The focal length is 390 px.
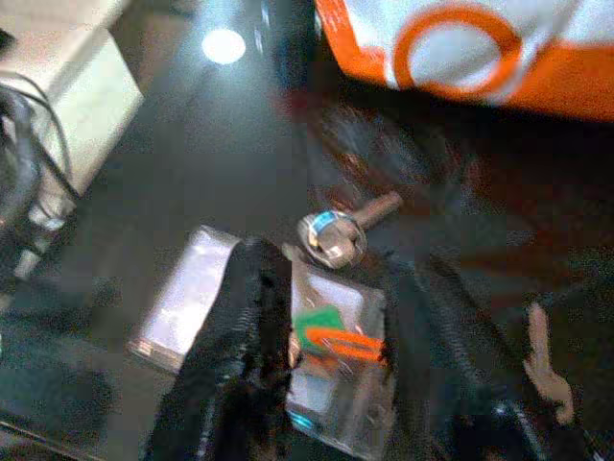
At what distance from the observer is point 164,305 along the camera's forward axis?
0.174 m

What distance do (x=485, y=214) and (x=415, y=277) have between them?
0.425 ft

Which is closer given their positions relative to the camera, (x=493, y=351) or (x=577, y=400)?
(x=493, y=351)

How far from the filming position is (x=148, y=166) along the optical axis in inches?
8.29

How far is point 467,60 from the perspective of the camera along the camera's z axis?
0.168 metres

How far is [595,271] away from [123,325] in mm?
211

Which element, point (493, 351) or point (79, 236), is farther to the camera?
point (79, 236)

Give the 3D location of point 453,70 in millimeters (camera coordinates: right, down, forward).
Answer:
(66, -70, 175)

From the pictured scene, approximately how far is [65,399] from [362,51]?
20.8 centimetres

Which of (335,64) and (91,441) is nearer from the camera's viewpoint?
(91,441)

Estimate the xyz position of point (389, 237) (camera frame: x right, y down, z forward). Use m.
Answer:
(0.040, 0.005, 0.185)

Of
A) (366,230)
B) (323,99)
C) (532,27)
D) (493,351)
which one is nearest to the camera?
(493,351)

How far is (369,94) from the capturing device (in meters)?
0.227

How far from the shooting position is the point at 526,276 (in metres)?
0.173

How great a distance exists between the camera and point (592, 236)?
17.9cm

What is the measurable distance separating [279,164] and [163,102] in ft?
0.282

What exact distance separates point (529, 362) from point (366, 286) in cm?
7.1

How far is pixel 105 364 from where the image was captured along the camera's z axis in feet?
0.546

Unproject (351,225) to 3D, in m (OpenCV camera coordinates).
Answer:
(0.021, -0.001, 0.182)

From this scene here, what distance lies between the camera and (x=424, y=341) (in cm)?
6.8

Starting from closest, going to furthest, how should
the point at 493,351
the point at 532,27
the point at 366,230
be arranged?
the point at 493,351 → the point at 532,27 → the point at 366,230

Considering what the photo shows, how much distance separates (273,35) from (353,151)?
0.346ft

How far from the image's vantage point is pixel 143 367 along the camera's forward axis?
0.165 meters
